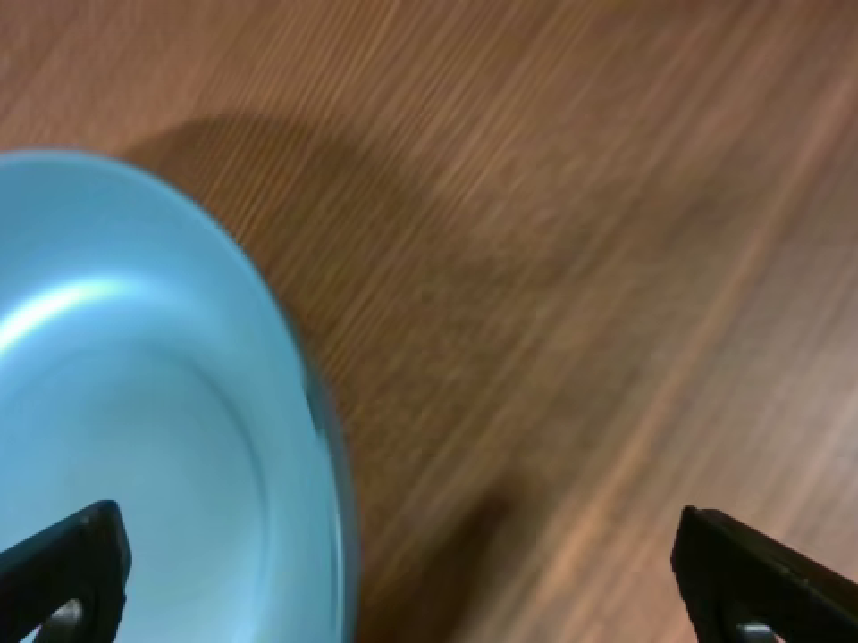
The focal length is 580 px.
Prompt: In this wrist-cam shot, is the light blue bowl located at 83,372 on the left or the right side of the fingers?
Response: Going by the photo, left.

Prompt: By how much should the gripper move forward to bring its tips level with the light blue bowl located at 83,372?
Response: The light blue bowl located at 83,372: 9.3 cm.

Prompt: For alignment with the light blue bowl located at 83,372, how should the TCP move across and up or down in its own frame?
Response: Go 11.1 cm to the left and 2.4 cm down.

